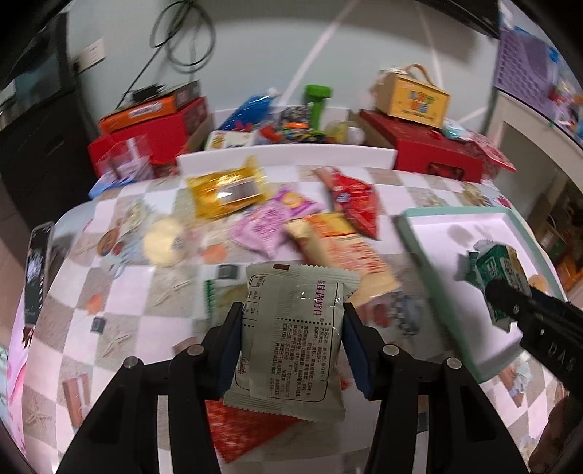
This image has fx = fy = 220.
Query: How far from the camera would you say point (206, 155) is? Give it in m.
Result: 0.34 metres
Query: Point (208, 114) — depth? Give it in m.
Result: 0.54 metres
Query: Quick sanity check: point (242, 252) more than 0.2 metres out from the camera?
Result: yes
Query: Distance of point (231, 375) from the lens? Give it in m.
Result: 0.08 metres
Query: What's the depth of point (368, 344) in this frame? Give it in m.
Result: 0.08 metres
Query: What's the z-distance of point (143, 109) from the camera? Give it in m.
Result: 0.35 metres
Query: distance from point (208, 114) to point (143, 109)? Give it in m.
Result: 0.23 metres
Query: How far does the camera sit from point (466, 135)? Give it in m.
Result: 0.45 metres
